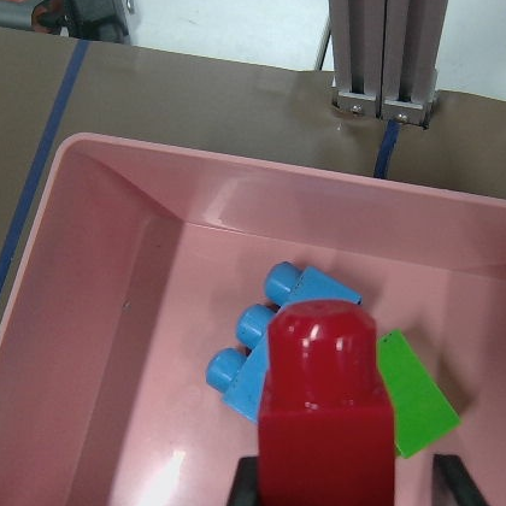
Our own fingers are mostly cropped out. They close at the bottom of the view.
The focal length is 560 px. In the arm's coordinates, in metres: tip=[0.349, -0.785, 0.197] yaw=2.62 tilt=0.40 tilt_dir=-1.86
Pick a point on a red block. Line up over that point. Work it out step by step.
Red block: pixel (327, 451)
Spot straight below the gripper: (349, 491)
Error right in the image ≈ -0.004 m
Error up in the image ≈ 0.011 m
Image right, in the arm's axes = (cos(yaw), sin(yaw)) = (cos(2.62), sin(2.62)) = (-0.867, 0.498)
Image up, in the arm's axes = (-sin(yaw), cos(yaw)) = (-0.498, -0.867)
Move = error right × image right + error up × image up = -0.004 × (-0.867, 0.498) + 0.011 × (-0.498, -0.867) = (-0.002, -0.012) m
Goal = tip + move = (0.349, -0.785) + (-0.002, -0.012) = (0.347, -0.797) m
Distance to move = √((-0.002)² + (-0.012)²) = 0.012 m
Lined up to begin with (within 0.02 m)? 0.012 < 0.02, so yes
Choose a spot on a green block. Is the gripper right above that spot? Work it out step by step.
Green block: pixel (423, 412)
Spot straight below the gripper: (349, 491)
Error right in the image ≈ 0.037 m
Error up in the image ≈ 0.030 m
Image right, in the arm's axes = (cos(yaw), sin(yaw)) = (cos(2.62), sin(2.62)) = (-0.867, 0.498)
Image up, in the arm's axes = (-sin(yaw), cos(yaw)) = (-0.498, -0.867)
Move = error right × image right + error up × image up = 0.037 × (-0.867, 0.498) + 0.030 × (-0.498, -0.867) = (-0.047, -0.008) m
Goal = tip + move = (0.349, -0.785) + (-0.047, -0.008) = (0.302, -0.793) m
Distance to move = √((-0.047)² + (-0.008)²) = 0.048 m
Lined up (within 0.02 m)? 0.048 ≥ 0.02, so no
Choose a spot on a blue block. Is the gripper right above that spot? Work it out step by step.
Blue block: pixel (236, 375)
Spot straight below the gripper: (349, 491)
Error right in the image ≈ -0.068 m
Error up in the image ≈ 0.054 m
Image right, in the arm's axes = (cos(yaw), sin(yaw)) = (cos(2.62), sin(2.62)) = (-0.867, 0.498)
Image up, in the arm's axes = (-sin(yaw), cos(yaw)) = (-0.498, -0.867)
Move = error right × image right + error up × image up = -0.068 × (-0.867, 0.498) + 0.054 × (-0.498, -0.867) = (0.032, -0.081) m
Goal = tip + move = (0.349, -0.785) + (0.032, -0.081) = (0.381, -0.866) m
Distance to move = √(0.032² + (-0.081)²) = 0.087 m
Lined up (within 0.02 m)? 0.087 ≥ 0.02, so no
